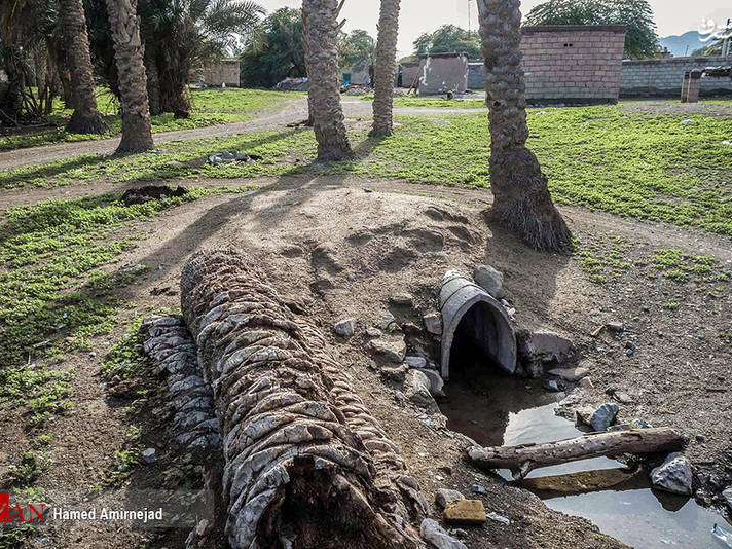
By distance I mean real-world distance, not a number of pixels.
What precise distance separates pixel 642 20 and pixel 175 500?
150 ft

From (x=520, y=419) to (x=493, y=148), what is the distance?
4.96 metres

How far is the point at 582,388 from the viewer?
19.1 feet

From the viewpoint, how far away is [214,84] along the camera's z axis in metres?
36.0

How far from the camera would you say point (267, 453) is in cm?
262

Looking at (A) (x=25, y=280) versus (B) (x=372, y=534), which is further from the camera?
(A) (x=25, y=280)

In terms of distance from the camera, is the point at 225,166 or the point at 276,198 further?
the point at 225,166

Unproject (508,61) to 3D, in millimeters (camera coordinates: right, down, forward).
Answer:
(2220, -3327, 8332)

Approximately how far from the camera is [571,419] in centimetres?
538

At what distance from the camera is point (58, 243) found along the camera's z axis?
718 cm

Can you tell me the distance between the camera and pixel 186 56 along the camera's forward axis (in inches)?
762

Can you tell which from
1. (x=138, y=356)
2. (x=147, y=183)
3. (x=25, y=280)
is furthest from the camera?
(x=147, y=183)

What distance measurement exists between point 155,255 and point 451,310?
393 centimetres

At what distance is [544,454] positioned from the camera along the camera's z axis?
174 inches

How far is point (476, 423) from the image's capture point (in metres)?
5.30

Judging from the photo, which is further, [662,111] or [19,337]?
[662,111]

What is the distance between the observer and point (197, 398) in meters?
4.02

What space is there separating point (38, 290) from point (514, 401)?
5400 mm

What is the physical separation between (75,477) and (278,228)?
14.4 feet

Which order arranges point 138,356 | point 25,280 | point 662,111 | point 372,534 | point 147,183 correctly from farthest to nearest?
point 662,111, point 147,183, point 25,280, point 138,356, point 372,534

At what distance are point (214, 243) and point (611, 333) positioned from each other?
5145 mm

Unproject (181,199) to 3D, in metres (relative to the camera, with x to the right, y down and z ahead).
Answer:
(-3.15, -1.27, 9.04)

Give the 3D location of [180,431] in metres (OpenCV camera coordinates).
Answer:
(-1.32, 1.12, 3.78)
